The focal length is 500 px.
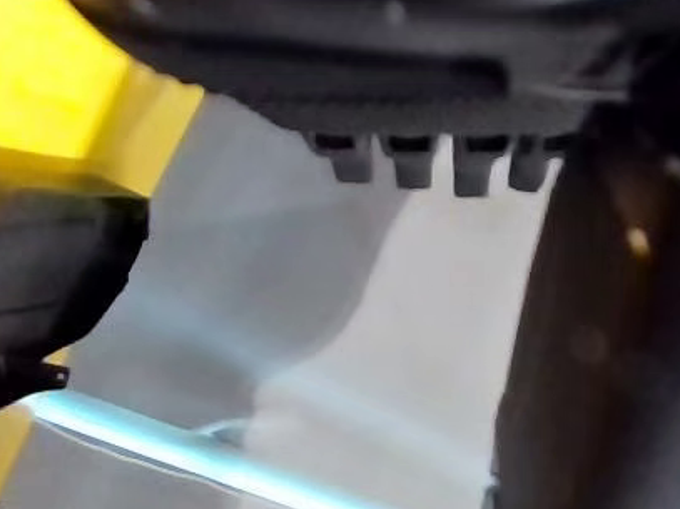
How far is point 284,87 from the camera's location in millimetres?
58

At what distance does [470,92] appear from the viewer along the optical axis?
0.052 m

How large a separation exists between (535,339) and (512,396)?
1.0cm

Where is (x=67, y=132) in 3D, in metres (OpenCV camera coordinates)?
(-0.162, -0.073, 0.340)

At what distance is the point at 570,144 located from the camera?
0.194ft

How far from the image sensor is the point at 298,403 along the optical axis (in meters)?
0.745

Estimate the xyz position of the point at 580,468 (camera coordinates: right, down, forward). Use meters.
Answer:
(0.024, 0.022, 0.048)

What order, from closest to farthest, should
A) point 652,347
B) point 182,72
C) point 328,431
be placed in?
point 652,347, point 182,72, point 328,431

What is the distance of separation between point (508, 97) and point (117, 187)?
1.237 ft

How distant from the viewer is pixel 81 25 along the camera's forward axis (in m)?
0.302

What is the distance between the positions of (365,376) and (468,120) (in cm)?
71.4

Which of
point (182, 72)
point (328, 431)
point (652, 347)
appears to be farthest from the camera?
point (328, 431)

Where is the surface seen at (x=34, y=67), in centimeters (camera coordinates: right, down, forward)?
(-14.6, -9.0, 27.6)

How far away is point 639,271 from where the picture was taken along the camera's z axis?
39 mm

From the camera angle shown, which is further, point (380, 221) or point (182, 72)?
point (380, 221)

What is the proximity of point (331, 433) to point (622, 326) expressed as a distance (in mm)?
744

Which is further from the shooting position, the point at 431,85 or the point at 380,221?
the point at 380,221

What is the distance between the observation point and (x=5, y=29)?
243 millimetres

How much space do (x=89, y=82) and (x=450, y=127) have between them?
32.8 cm

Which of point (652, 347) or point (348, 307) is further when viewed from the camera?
point (348, 307)

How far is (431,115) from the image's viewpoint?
0.061 meters

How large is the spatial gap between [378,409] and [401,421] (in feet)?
0.129

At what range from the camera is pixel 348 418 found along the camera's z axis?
0.741 m
